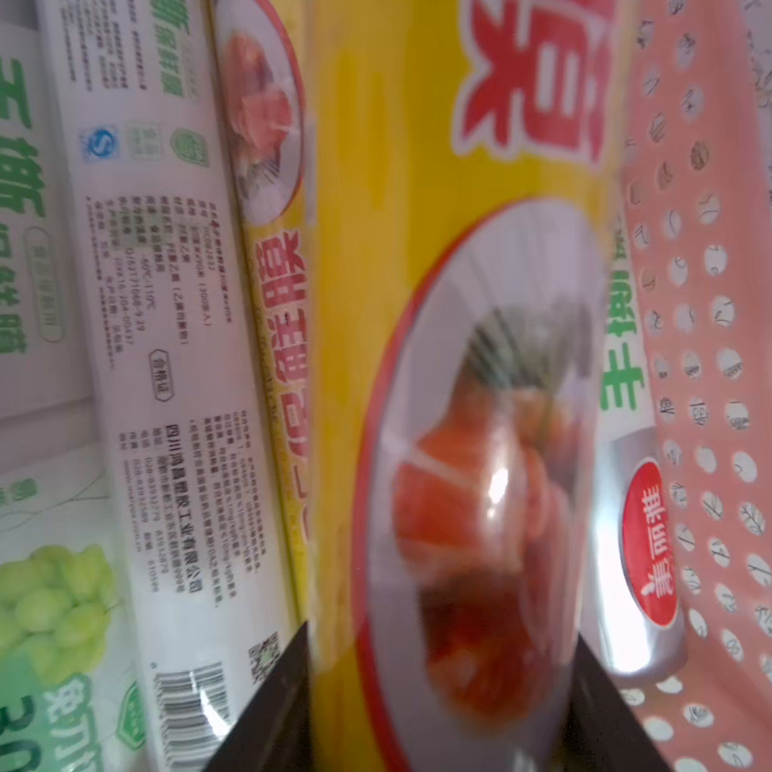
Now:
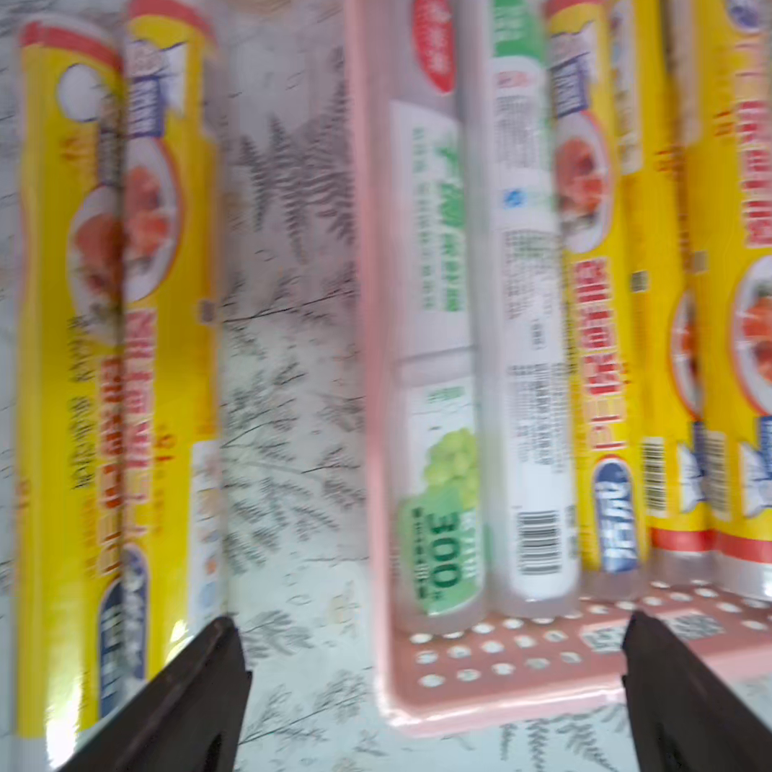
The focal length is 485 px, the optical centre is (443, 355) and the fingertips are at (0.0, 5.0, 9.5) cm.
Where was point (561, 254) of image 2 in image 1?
[238, 231]
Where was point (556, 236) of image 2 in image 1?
[203, 203]
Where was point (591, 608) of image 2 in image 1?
out of view
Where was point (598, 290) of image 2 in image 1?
[291, 286]
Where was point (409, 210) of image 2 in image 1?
out of view
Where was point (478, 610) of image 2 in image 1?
out of view
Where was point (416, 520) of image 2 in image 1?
out of view
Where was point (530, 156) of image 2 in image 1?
[127, 66]
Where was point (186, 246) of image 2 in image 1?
out of view
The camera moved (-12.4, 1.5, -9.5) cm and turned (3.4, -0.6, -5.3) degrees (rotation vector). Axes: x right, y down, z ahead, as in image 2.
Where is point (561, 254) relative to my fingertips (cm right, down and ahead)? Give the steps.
In image 1: (238, 231)
Lens distortion: small
Corrected for the turn = (238, 231) rotated by (-3.4, 0.6, 5.3) degrees = (258, 244)
Parallax in x = 258 − 561 = -303 px
Pixels from centre = 258 − 443 = -185 px
Depth = (focal length × move right − pixels from centre × move ahead) ÷ parallax = (485 × (-12.4) − (-185) × (-9.5)) ÷ (-303) = (-6014 − 1757.5) ÷ (-303) = -7771.5 ÷ (-303) = 25.6 cm
Right of the camera ≈ 6.3 cm
Down from the camera ≈ -5.0 cm
Offset = (right, down, depth) − fingertips = (6.3, -5.0, 25.6) − (0.0, 5.0, 9.5) = (6.3, -10.0, 16.1) cm
Between the fingers? no
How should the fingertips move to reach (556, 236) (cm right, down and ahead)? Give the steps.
In image 1: (203, 203)
Lens distortion: small
Corrected for the turn = (203, 203) rotated by (-3.4, 0.6, 5.3) degrees = (227, 214)
Parallax in x = 227 − 556 = -329 px
Pixels from centre = 227 − 443 = -216 px
Depth = (focal length × move right − pixels from centre × move ahead) ÷ parallax = (485 × (-12.4) − (-216) × (-9.5)) ÷ (-329) = (-6014 − 2052) ÷ (-329) = -8066 ÷ (-329) = 24.5 cm
Right of the camera ≈ 5.7 cm
Down from the camera ≈ -5.6 cm
Offset = (right, down, depth) − fingertips = (5.7, -5.6, 24.5) − (0.0, 5.0, 9.5) = (5.7, -10.6, 15.0) cm
Between the fingers? no
